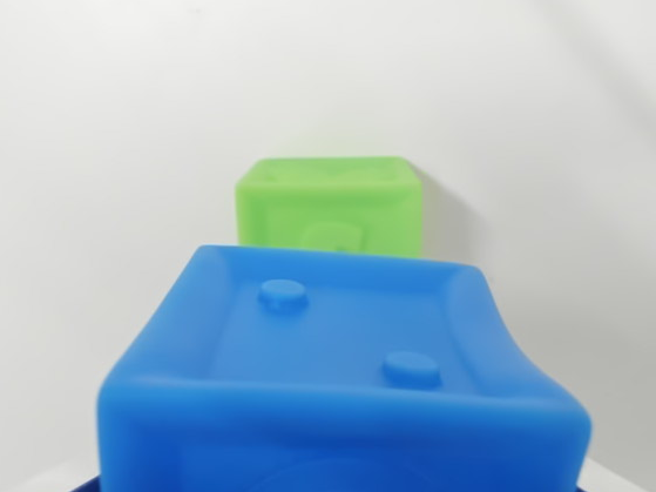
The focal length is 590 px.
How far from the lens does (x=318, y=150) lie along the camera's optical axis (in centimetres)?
21.3

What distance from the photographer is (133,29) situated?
20.3 cm

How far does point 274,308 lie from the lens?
8.8 cm

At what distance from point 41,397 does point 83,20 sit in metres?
0.145

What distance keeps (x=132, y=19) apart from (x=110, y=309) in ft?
0.346

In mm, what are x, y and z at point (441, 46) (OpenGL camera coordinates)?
(39, 68, -203)

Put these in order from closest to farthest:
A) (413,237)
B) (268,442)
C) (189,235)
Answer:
(268,442) < (413,237) < (189,235)

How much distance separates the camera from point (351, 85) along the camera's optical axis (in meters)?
0.207

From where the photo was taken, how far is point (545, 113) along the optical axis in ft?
0.683

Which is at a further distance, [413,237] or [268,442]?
[413,237]

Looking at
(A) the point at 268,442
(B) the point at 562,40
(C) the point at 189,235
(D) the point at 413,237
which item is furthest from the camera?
(C) the point at 189,235

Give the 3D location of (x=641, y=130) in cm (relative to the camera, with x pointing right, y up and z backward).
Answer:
(11.1, 4.1, -20.9)

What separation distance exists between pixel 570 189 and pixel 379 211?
9.0cm

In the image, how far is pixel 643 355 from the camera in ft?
0.766

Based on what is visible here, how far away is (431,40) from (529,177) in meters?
0.060

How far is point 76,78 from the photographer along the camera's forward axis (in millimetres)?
208

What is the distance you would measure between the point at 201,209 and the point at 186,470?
15.8 centimetres

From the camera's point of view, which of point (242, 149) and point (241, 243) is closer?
point (241, 243)

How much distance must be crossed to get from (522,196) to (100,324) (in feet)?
0.548

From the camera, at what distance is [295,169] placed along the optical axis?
0.195 metres

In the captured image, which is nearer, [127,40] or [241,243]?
[241,243]

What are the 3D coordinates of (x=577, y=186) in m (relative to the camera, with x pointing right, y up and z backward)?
(0.091, 0.022, -0.215)

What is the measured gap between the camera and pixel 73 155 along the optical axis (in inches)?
8.47
